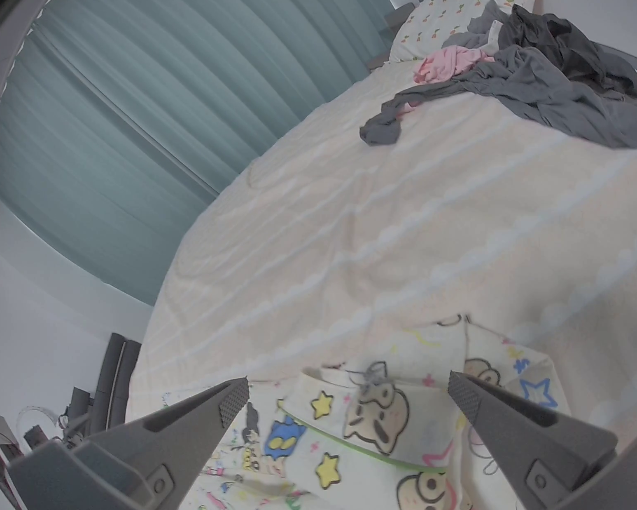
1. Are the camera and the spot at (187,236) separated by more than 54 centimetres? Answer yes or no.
yes
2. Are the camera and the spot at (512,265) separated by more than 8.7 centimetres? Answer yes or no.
yes
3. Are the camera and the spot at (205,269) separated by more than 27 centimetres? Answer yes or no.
yes
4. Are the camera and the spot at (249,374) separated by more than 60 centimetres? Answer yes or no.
no
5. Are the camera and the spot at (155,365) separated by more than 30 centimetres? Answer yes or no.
yes
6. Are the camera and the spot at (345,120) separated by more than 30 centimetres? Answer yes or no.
yes
